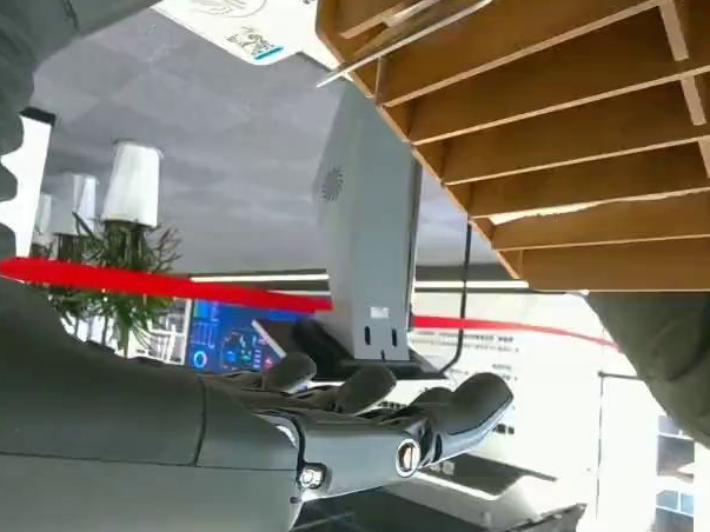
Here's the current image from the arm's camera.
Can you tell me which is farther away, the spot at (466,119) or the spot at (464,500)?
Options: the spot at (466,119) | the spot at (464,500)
the spot at (464,500)
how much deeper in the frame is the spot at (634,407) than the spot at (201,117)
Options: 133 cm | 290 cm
290 cm
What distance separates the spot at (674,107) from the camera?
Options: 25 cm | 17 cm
17 cm
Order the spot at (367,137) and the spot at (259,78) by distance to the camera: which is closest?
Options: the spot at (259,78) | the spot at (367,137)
the spot at (367,137)
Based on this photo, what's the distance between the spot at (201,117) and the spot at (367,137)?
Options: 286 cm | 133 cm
133 cm
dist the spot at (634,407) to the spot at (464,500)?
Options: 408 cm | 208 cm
208 cm
